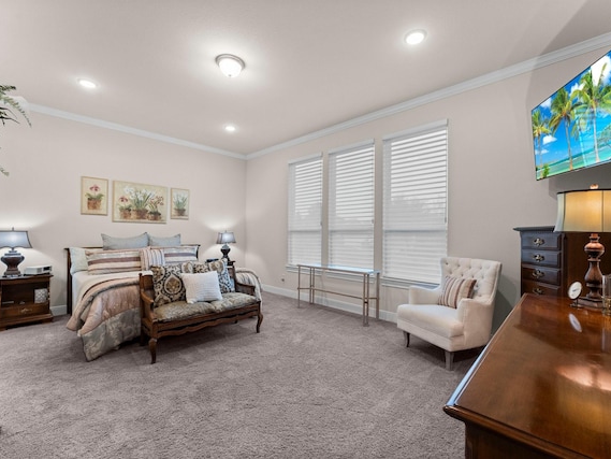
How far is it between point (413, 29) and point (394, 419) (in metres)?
3.00

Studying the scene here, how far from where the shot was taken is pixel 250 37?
8.67ft

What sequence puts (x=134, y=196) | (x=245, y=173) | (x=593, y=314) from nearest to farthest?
1. (x=593, y=314)
2. (x=134, y=196)
3. (x=245, y=173)

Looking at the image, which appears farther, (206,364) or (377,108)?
(377,108)

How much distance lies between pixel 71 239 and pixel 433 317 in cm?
501

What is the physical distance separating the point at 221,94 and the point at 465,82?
9.47ft

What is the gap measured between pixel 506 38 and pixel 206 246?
538 centimetres

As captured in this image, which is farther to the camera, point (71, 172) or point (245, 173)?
point (245, 173)

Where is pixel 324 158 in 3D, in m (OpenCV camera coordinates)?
(0.32, -1.18, 4.97)

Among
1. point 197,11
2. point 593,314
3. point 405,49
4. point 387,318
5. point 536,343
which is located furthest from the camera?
point 387,318

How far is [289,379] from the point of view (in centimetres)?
245

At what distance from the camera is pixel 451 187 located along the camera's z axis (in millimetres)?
3548

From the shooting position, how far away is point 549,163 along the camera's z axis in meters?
2.54

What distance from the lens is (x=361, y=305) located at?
440 cm

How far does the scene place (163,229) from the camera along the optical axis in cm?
537

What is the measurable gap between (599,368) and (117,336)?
11.5 ft

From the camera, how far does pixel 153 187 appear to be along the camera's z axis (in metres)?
5.24

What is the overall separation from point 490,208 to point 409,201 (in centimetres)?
94

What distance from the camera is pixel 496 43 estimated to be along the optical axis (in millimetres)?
2692

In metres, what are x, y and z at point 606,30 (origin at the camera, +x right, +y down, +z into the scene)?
(2.55, -1.68, 2.50)

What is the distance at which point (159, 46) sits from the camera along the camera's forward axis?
2790mm

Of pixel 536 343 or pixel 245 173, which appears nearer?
pixel 536 343

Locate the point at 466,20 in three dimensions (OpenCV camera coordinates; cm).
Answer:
(130, -168, 240)
